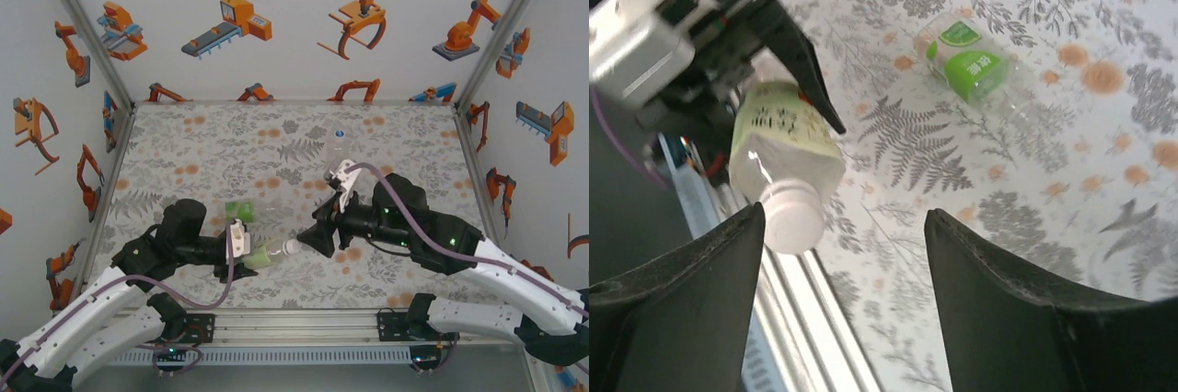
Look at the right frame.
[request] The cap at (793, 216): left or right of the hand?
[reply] left
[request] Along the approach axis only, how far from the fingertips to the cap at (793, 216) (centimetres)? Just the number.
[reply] 1.8
